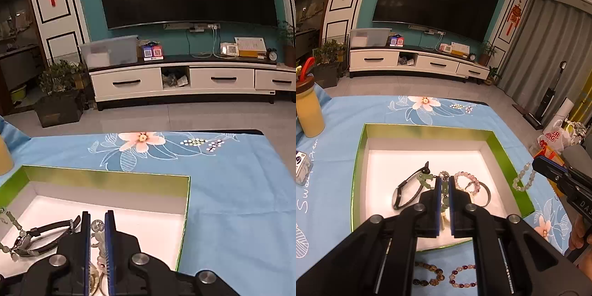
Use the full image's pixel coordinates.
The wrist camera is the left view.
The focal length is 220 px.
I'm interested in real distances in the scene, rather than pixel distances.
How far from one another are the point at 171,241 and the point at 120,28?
6.482ft

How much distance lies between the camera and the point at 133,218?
30.4cm

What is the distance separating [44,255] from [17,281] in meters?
0.233

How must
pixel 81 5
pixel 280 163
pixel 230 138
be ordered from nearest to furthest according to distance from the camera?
pixel 280 163 < pixel 230 138 < pixel 81 5

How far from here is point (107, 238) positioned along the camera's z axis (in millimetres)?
94

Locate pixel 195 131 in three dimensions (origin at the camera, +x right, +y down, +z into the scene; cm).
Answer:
(32.9, -11.6, 147.0)

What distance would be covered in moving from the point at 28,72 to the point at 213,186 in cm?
370.1

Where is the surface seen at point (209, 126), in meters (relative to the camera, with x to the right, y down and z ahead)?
(0.448, -0.157, 1.522)

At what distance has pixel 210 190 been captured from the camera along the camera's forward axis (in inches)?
13.65

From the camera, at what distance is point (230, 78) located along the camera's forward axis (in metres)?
1.700

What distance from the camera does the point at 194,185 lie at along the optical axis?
0.359 metres

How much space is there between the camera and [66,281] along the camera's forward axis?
0.063 meters

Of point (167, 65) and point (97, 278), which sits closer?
point (97, 278)

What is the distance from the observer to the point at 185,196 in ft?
0.929

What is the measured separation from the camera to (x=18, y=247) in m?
0.234

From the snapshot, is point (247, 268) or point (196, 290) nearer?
point (196, 290)

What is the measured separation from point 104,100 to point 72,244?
186.7cm

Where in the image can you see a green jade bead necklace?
(6, 218)
